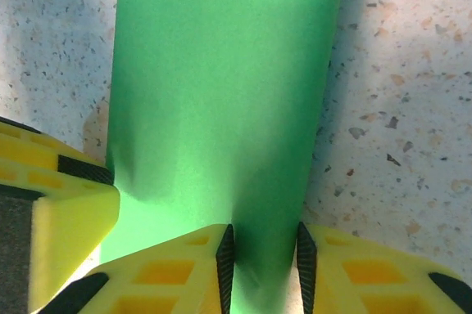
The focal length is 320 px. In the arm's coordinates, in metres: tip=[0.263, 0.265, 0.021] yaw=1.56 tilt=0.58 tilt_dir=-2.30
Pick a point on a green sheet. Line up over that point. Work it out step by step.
Green sheet: at (225, 17)
Spot straight below the gripper: (267, 238)
Error right in the picture ≈ -0.013 m
Error up in the picture ≈ 0.065 m
Picture right, in the arm's axes = (cos(yaw), sin(yaw)) = (cos(1.56), sin(1.56)) = (0.011, 1.000)
Picture up, in the arm's axes = (-sin(yaw), cos(yaw)) = (-1.000, 0.011)
Move = error right × picture right + error up × picture up = -0.013 × (0.011, 1.000) + 0.065 × (-1.000, 0.011) = (-0.065, -0.012) m
Target = tip + move = (0.263, 0.265) + (-0.065, -0.012) = (0.198, 0.253) m
Length of the move = √((-0.065)² + (-0.012)²) = 0.066 m
Lined up to begin with (within 0.02 m)? 0.066 ≥ 0.02, so no
